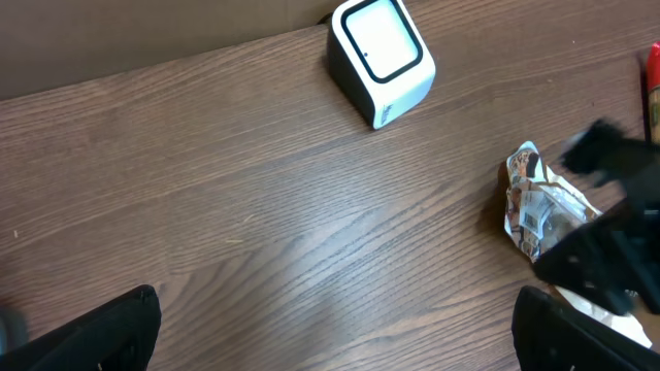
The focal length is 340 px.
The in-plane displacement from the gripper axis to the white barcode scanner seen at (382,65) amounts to 5.3 centimeters right and 3.2 centimeters up.
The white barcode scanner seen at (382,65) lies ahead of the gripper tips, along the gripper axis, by 30.2 centimeters.
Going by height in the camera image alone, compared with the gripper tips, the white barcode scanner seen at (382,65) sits higher.
